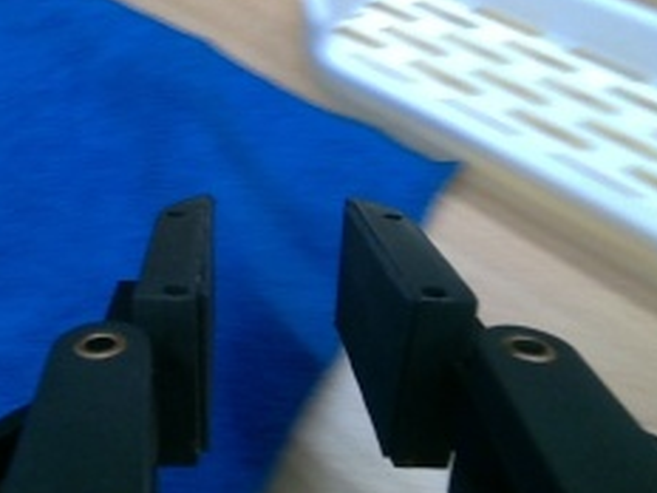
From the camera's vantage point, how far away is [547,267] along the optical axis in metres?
0.163

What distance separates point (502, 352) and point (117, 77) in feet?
0.521

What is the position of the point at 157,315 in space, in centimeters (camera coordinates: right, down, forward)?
(-2.1, 0.8, 7.3)

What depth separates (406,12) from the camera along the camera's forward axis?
0.652 ft

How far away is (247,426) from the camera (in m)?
0.133

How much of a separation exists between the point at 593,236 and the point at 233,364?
92 millimetres

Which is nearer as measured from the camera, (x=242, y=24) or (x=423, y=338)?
(x=423, y=338)

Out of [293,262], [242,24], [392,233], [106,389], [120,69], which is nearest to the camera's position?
[106,389]

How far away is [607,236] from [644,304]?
18 mm

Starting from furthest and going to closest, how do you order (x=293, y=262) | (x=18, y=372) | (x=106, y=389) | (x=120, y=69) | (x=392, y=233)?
(x=120, y=69) > (x=293, y=262) > (x=18, y=372) > (x=392, y=233) > (x=106, y=389)

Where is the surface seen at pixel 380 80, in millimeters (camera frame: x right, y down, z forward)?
(14, -46, 174)

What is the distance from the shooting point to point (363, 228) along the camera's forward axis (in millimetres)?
95

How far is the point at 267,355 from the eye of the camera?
0.464ft

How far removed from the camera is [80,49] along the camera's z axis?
7.70 inches

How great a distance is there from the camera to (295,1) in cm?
22.0

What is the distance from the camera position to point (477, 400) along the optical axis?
0.239 feet

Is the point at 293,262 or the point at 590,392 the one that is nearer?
the point at 590,392

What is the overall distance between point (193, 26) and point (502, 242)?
4.93 inches

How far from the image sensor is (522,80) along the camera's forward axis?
18.5 centimetres

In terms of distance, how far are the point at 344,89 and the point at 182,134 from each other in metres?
0.049

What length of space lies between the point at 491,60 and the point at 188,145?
92mm

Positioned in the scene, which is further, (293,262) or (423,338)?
(293,262)

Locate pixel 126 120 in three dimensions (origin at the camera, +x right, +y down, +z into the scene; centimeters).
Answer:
(-6.1, -3.8, 17.9)
